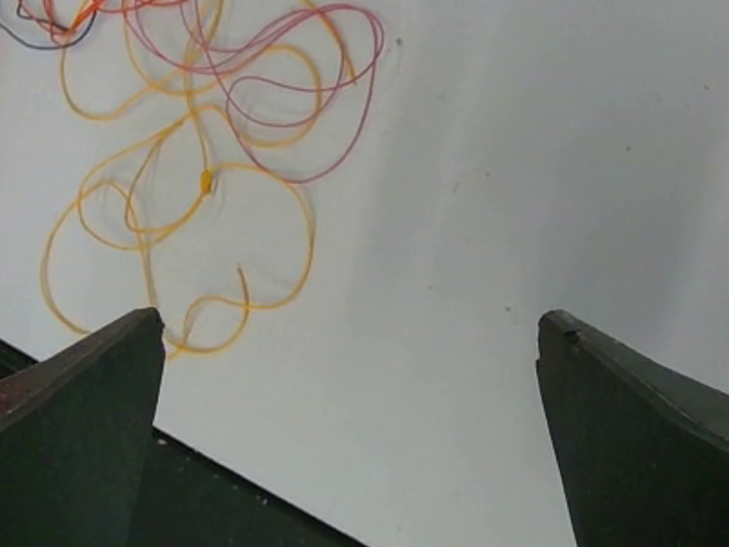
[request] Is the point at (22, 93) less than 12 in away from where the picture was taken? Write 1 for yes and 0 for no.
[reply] 0
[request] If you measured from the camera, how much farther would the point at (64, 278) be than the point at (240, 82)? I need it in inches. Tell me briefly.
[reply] My estimate is 2.6 in.
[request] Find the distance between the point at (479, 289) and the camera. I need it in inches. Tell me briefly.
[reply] I'd estimate 13.1 in.
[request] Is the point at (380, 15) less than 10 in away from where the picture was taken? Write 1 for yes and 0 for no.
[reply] 0
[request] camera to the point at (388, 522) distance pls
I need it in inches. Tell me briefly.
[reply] The point at (388, 522) sits about 13.9 in away.
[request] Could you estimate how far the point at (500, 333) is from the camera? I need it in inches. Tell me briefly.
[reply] It's about 13.0 in away.
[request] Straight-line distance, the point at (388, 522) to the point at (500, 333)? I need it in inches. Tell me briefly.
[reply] 4.3 in
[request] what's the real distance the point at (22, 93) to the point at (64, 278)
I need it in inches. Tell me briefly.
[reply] Looks like 5.5 in.
